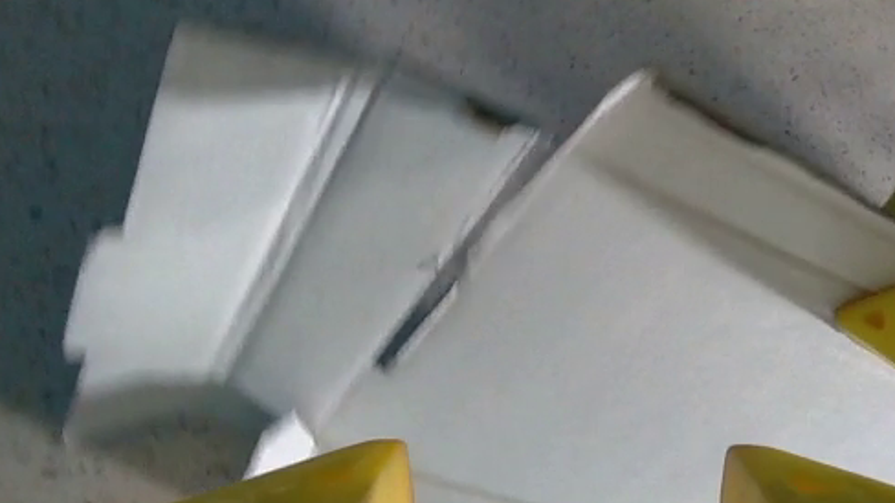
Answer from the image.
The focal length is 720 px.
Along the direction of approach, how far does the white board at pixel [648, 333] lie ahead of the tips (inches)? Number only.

2.9

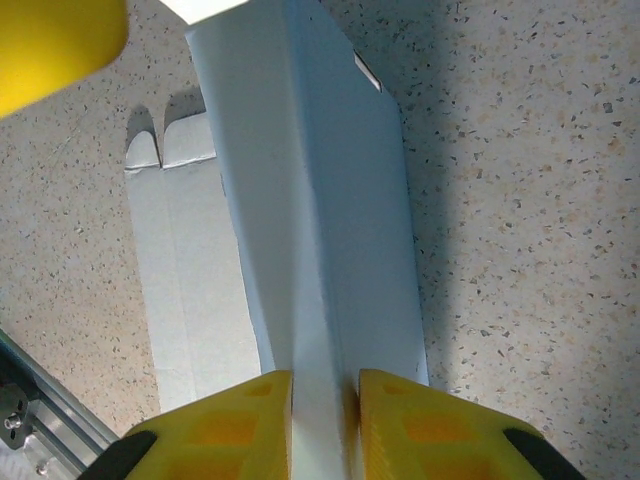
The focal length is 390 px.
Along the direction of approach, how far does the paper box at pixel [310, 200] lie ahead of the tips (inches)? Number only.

0.4

